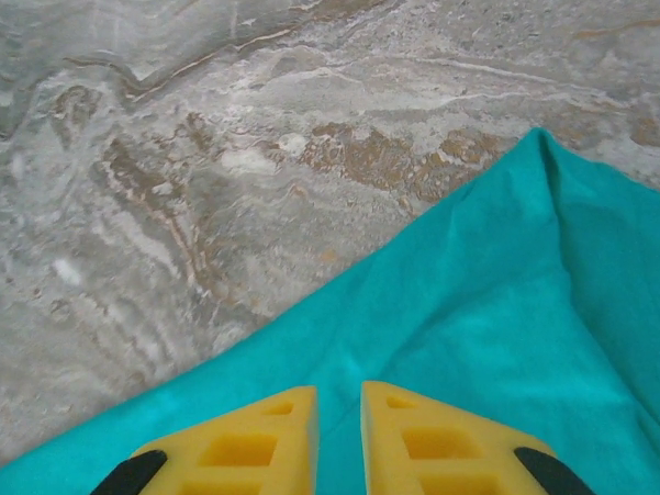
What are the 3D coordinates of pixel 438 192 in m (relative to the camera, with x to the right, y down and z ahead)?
(0.050, -0.025, 0.195)

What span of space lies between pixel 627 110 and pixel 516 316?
9.4 cm

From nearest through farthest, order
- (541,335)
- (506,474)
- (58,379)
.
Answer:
(506,474) → (541,335) → (58,379)

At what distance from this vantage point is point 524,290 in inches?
6.55

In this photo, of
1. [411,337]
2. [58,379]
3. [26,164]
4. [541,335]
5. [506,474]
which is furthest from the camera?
[26,164]

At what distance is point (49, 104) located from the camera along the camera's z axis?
0.329 m

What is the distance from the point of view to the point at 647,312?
152mm

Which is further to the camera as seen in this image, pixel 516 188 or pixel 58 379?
pixel 58 379

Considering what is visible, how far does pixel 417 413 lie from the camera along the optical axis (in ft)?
0.247

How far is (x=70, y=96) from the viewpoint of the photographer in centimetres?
32.0

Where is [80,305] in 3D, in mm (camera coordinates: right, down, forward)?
(-166, 39, 285)

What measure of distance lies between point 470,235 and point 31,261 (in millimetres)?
309

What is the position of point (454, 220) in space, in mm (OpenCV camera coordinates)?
(53, -12, 183)

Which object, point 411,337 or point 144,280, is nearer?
point 411,337

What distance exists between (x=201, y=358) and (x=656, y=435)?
0.677ft

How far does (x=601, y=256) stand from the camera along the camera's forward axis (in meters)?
0.159

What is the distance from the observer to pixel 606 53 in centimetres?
17.3

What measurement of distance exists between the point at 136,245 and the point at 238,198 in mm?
81

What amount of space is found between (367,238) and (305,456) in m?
0.145

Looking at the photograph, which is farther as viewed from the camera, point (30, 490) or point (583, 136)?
point (30, 490)

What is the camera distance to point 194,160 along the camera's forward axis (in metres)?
0.259

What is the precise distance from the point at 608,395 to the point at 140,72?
319 mm

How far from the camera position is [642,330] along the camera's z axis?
152 mm
